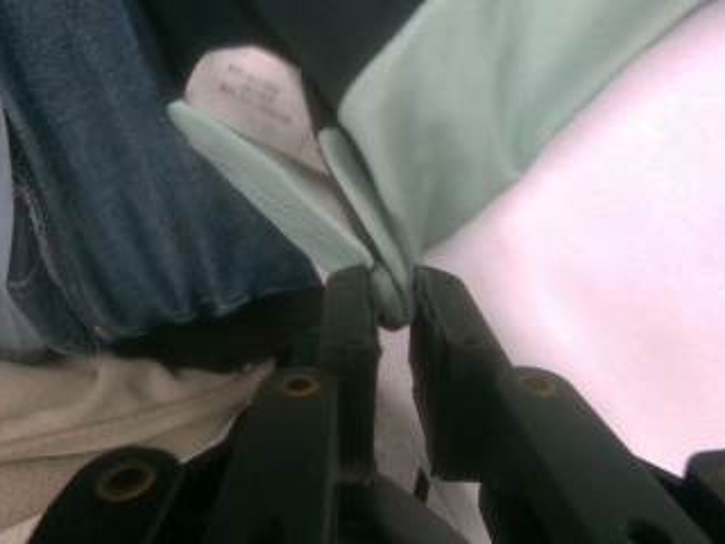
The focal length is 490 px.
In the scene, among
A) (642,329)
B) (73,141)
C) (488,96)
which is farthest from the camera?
(73,141)

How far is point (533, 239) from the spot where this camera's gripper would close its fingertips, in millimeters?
50

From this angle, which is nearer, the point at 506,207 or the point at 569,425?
the point at 569,425

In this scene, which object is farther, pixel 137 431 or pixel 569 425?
pixel 137 431

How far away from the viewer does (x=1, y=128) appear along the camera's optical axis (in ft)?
0.615

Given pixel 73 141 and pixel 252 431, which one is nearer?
pixel 252 431

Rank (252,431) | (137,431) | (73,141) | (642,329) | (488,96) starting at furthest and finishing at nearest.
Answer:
(137,431)
(73,141)
(642,329)
(488,96)
(252,431)

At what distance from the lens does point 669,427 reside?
0.499 ft

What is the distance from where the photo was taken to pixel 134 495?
0.054 metres

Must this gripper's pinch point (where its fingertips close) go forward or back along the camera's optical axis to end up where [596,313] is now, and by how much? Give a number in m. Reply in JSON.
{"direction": "forward", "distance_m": 0.034}

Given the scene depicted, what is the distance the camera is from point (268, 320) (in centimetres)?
26.0

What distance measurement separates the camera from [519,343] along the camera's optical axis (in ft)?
0.486

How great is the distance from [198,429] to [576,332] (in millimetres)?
233

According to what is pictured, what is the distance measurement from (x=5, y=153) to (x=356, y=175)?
159mm

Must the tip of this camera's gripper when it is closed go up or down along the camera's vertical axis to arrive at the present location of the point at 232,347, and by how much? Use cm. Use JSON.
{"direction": "down", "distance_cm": 3.6}

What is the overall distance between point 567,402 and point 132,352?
268 mm

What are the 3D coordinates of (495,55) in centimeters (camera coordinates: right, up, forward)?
(2.9, 4.7, 10.8)

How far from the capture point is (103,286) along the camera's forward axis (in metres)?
0.231

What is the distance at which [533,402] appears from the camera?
66mm

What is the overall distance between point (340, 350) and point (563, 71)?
7.8 cm

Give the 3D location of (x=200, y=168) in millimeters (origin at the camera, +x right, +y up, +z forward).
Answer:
(-67, 42, 200)

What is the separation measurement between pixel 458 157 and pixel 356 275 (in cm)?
4.2

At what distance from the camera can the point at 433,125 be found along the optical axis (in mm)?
115

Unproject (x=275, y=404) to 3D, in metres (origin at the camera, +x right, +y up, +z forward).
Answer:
(-0.012, -0.017, 0.065)

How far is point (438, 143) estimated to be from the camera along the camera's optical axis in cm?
11.8

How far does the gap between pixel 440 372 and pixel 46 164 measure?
0.639 ft

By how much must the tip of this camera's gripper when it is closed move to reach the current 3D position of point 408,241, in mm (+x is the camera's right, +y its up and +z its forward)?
(7, 14, 15)
